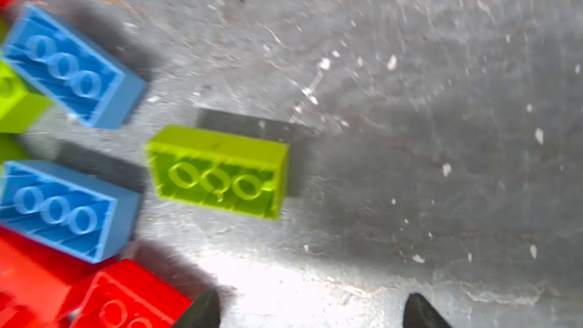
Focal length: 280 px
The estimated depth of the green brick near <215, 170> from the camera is 13.2 cm.
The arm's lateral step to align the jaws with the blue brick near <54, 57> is 13.7 cm left.
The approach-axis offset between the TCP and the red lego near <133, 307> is 2.9 cm.
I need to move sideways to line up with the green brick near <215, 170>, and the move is 4.5 cm left.
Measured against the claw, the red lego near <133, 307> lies left.
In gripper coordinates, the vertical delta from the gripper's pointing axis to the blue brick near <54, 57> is 6.1 cm up.
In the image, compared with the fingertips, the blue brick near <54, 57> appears higher.
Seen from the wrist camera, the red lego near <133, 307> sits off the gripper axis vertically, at 4.2 cm down.
